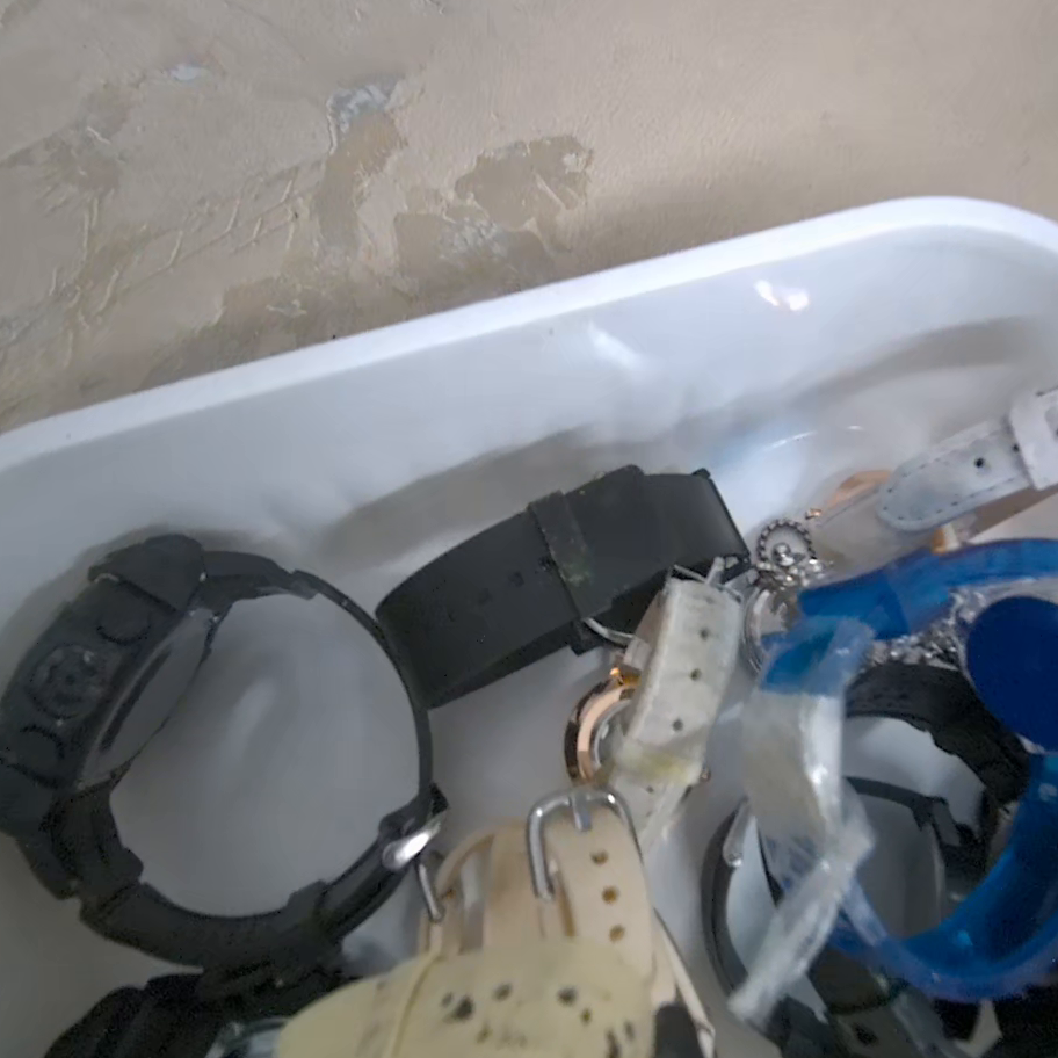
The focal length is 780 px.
Quick one: is the watch at (101,681) under 0.035 m wide?
A. No B. Yes
A. No
How far from the camera would you say the watch at (101,681) is?
A. 0.130 m B. 0.249 m
A. 0.130 m
